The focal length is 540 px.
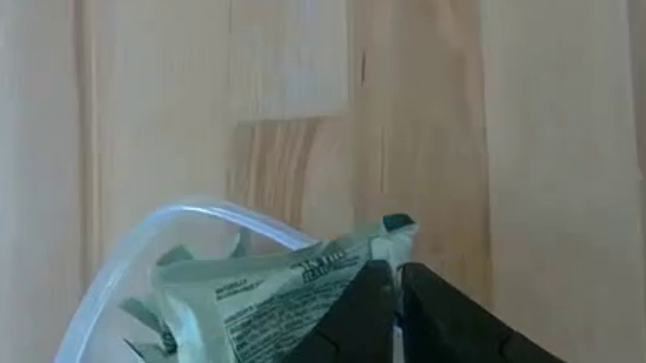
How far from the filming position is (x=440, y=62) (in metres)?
0.171

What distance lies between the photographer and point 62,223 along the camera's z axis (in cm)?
20.0

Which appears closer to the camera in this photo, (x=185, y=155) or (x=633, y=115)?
(x=633, y=115)

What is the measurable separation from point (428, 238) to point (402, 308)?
0.253 ft

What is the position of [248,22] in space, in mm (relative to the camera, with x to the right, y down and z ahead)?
(-25, -55, 188)

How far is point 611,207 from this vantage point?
0.156 meters

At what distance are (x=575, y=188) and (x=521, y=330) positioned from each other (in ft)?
0.150

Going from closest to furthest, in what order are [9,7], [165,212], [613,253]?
[613,253] → [165,212] → [9,7]

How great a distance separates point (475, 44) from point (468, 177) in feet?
0.139

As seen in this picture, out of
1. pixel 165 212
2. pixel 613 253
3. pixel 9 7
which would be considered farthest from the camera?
pixel 9 7

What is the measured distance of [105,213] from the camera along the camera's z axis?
0.196 m

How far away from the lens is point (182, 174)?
0.190 meters

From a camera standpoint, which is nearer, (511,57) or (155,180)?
(511,57)

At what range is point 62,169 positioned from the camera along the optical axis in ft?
0.659

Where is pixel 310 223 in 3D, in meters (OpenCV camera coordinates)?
(-0.004, 0.014, 0.178)

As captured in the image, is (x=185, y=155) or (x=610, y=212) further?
(x=185, y=155)

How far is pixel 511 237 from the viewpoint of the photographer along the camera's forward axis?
0.162m

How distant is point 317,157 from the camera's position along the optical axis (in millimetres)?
179

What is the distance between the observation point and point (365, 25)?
0.583 feet

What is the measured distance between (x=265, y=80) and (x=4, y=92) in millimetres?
104

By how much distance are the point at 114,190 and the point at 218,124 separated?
0.046 m

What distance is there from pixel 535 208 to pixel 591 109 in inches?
1.36

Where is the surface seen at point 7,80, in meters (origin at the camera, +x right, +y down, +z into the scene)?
(-0.119, -0.038, 0.209)
